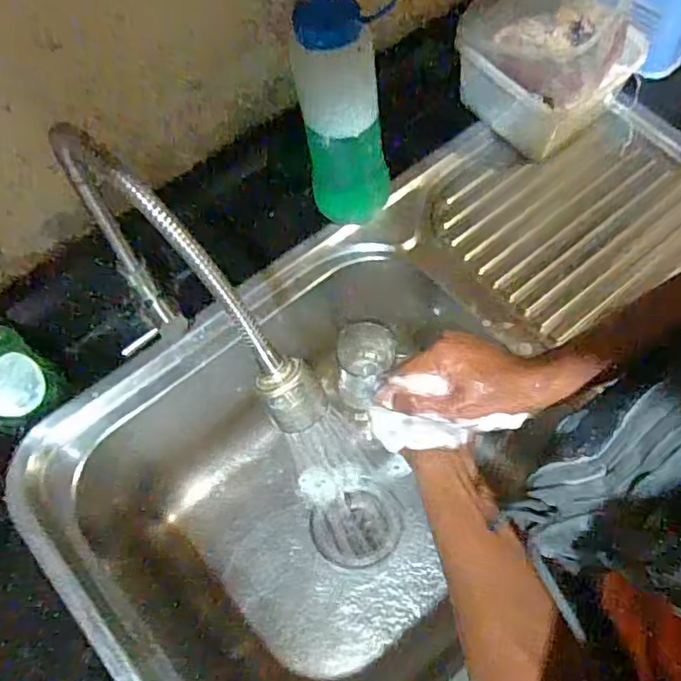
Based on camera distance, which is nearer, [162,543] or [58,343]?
[58,343]

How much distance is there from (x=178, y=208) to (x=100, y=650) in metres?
0.43

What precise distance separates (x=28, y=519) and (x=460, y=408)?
420 millimetres

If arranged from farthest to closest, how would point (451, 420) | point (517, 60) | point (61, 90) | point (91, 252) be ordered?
point (517, 60) > point (91, 252) > point (61, 90) > point (451, 420)

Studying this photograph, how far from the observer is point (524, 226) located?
701mm

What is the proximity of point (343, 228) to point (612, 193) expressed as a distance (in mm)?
328

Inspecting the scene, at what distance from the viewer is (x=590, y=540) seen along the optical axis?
11.28 inches

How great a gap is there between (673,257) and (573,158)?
0.568 feet

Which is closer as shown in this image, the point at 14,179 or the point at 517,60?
the point at 14,179

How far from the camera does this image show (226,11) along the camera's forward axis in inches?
22.38

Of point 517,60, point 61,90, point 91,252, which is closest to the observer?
point 61,90

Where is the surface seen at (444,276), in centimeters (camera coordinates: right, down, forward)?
(11.9, -6.5, 66.4)

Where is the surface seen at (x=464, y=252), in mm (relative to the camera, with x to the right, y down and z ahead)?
(145, -94, 685)

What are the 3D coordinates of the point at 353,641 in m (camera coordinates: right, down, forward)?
(0.016, 0.362, 0.644)

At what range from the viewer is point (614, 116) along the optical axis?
75.9cm

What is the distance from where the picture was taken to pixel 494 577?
1.181ft

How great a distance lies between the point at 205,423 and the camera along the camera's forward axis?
765 millimetres

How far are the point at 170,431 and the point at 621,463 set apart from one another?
0.57m

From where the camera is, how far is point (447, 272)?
66.7cm

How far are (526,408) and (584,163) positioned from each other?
0.43m

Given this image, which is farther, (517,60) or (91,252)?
(517,60)

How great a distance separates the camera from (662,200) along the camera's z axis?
2.312 feet

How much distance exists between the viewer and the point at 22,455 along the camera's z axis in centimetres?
58.9
